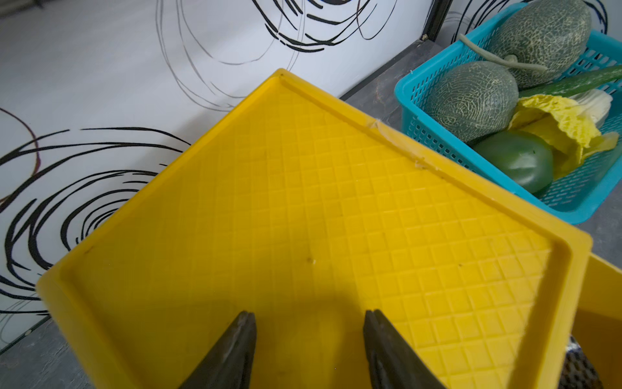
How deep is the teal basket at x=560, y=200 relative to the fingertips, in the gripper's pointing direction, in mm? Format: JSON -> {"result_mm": 169}
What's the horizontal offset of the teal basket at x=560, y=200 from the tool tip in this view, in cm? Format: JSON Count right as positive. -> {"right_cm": 30.5}
